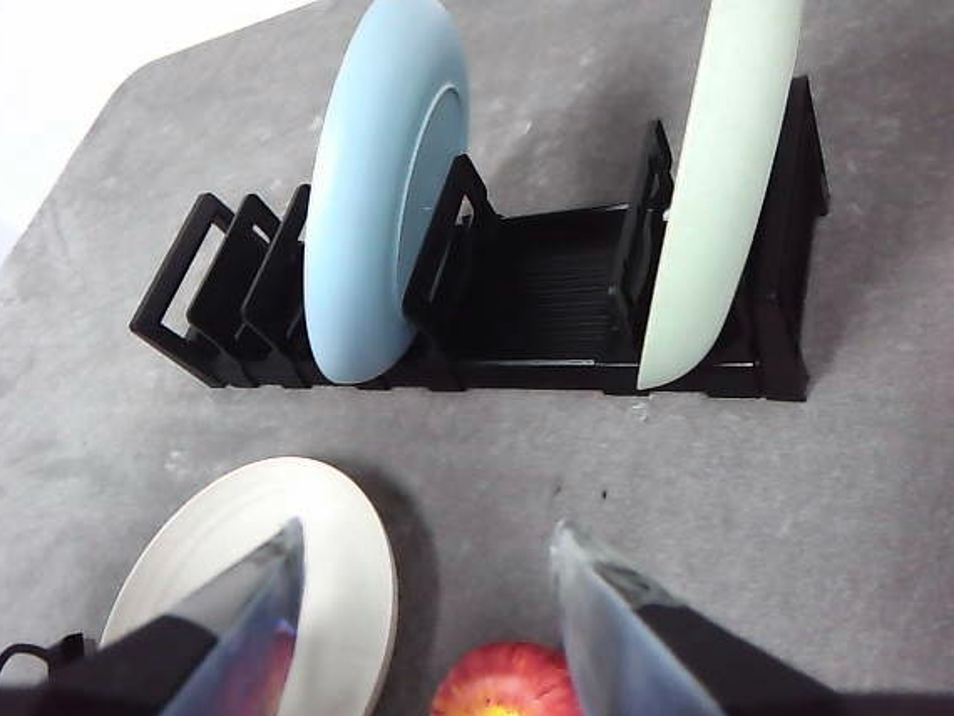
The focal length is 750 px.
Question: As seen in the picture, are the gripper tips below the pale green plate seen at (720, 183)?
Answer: Yes.

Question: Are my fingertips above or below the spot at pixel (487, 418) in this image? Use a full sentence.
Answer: In the image, the fingertips are below the spot at pixel (487, 418).

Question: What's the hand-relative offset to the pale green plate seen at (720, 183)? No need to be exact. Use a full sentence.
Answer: Reaching the pale green plate seen at (720, 183) means the fingers travel 0.09 m to the right, 0.05 m up and 0.12 m forward.

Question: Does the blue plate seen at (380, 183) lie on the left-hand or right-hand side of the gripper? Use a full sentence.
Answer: To bring the tool in line with the blue plate seen at (380, 183), nudge it left.

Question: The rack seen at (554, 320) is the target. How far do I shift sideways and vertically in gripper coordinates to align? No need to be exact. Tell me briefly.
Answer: It's 0.07 m to the right and 0.04 m down.

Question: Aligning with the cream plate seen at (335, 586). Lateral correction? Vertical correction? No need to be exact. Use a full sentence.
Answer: In the wrist camera view, aligning the jaws with the cream plate seen at (335, 586) takes a move of 0.05 m to the left and 0.17 m down.

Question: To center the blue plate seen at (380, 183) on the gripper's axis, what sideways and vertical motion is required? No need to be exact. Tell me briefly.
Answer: Shift 0.02 m to the left and 0.04 m up.

